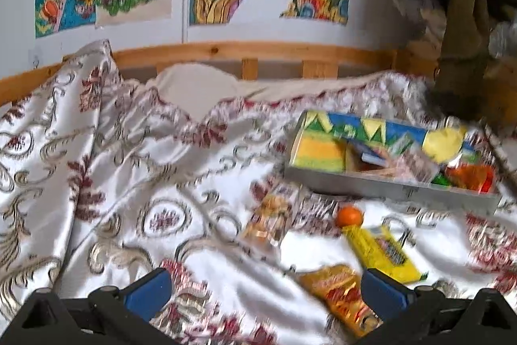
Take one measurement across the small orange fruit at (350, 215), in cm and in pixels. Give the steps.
True span: about 3.5 cm
Edge pixels: (336, 217), (363, 214)
Span in pixels = sqrt((363 - 336)^2 + (217 - 214)^2) = 27 px
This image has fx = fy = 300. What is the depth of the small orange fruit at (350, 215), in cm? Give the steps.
Depth = focal length * true span / span in pixels = 300 * 3.5 / 27 = 38.9 cm
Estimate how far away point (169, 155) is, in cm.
43.5
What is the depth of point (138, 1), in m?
0.719
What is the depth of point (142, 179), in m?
0.388
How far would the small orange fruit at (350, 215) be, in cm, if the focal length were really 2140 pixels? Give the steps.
Depth = focal length * true span / span in pixels = 2140 * 3.5 / 27 = 277.4 cm
